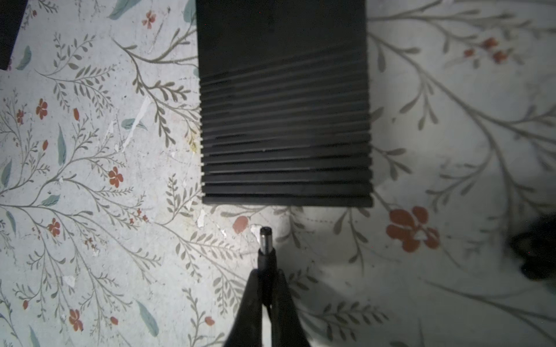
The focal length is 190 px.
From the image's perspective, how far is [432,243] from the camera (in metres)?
0.079

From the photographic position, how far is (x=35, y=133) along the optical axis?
0.566 ft

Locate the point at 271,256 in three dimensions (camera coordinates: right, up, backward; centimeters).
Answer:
(0.1, -3.7, -8.7)

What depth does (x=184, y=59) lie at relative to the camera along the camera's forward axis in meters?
0.117

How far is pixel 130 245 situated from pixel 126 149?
0.207 ft

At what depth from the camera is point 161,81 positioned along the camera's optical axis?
0.124 metres

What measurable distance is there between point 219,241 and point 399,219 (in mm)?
91

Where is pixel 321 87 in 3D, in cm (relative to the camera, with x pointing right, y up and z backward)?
(1.8, 2.6, -6.7)

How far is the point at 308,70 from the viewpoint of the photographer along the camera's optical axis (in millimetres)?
68

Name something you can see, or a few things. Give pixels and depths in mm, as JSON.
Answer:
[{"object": "black ribbed rectangular switch box", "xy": [283, 120], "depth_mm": 72}]

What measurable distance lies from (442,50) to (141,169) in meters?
0.169

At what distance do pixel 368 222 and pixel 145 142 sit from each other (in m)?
0.138

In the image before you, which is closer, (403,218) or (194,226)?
(403,218)

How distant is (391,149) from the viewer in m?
0.083

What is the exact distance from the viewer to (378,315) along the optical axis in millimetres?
87

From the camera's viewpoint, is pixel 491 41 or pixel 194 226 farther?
pixel 194 226

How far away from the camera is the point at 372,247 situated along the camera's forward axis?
8.7 centimetres

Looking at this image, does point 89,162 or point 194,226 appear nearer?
point 194,226
